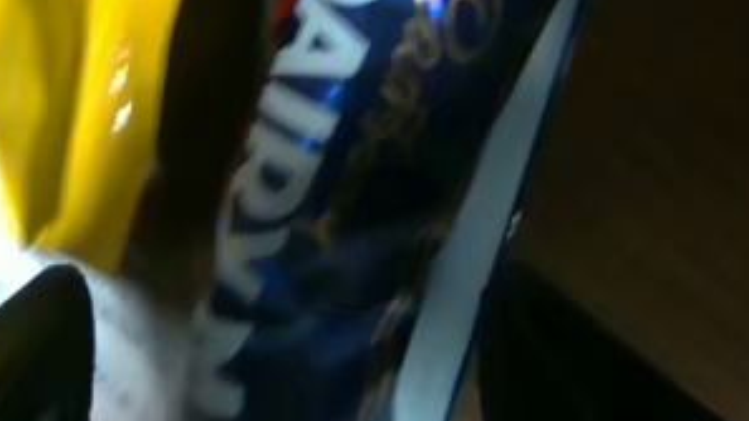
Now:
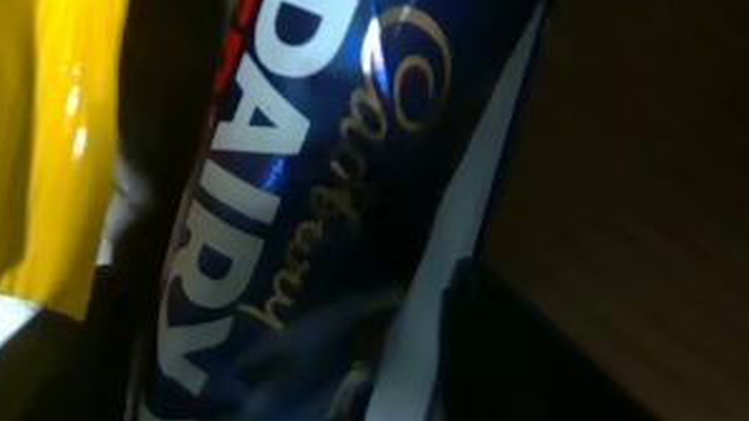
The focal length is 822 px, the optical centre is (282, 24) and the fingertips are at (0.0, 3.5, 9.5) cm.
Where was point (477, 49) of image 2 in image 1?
out of view
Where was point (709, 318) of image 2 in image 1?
out of view
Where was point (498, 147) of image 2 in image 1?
[548, 81]
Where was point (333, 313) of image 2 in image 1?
[381, 236]
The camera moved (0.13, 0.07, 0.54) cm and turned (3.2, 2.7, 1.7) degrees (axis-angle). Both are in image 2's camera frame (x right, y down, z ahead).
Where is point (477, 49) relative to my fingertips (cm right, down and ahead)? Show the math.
Same point in image 1: out of view, so can't triangulate
Depth ≈ 7.5 cm
Right of the camera = (x − centre x) × depth / focal length = (477 − 282) × 7.5 / 822 = 1.8 cm
Down from the camera = (y − centre y) × depth / focal length = (49 − 24) × 7.5 / 822 = 0.2 cm
Offset = (right, down, depth) − fingertips = (1.8, 0.2, 7.5) − (0.0, 3.5, 9.5) = (1.8, -3.3, -2.0) cm
Is that point where the fingertips would close? no
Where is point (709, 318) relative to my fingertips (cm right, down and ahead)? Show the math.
Same point in image 1: out of view, so can't triangulate
Depth ≈ 10.1 cm
Right of the camera = (x − centre x) × depth / focal length = (709 − 282) × 10.1 / 822 = 5.2 cm
Down from the camera = (y − centre y) × depth / focal length = (318 − 24) × 10.1 / 822 = 3.6 cm
Offset = (right, down, depth) − fingertips = (5.2, 3.6, 10.1) − (0.0, 3.5, 9.5) = (5.2, 0.1, 0.6) cm
Is that point where the fingertips would close? no
